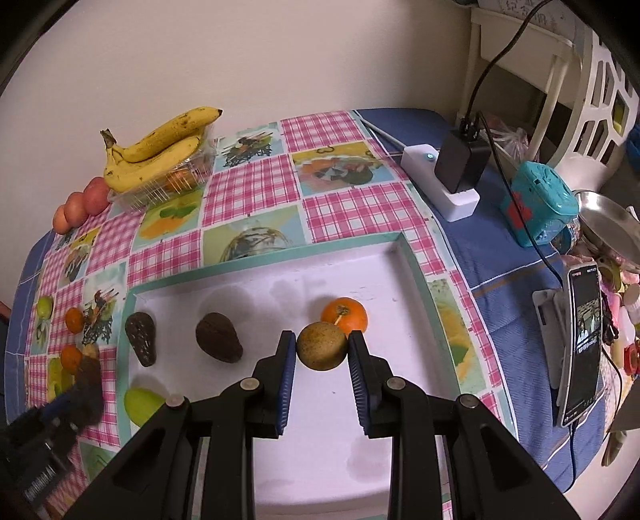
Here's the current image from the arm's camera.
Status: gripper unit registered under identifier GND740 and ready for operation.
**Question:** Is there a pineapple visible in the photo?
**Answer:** No, there is not.

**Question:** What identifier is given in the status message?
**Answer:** The identifier given is GND740.

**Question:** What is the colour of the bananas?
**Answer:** Yellow.

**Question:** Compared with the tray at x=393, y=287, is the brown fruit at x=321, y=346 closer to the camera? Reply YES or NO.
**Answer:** YES.

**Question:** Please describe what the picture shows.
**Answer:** The picture shows a robotic gripper above a white tray with a green rim that holds several fruits, on a table with a patterned tablecloth, with more fruit, a power strip and a smartphone nearby.

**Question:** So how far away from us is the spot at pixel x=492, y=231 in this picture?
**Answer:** The range from the camera to the spot at pixel x=492, y=231 is 239 millimeters.

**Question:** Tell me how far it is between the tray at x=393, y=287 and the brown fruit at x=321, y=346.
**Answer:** Measured point to point, the tray at x=393, y=287 and the brown fruit at x=321, y=346 are 126 millimeters apart.

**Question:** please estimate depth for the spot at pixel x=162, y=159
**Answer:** The spot at pixel x=162, y=159 sits 272 millimeters from the camera.

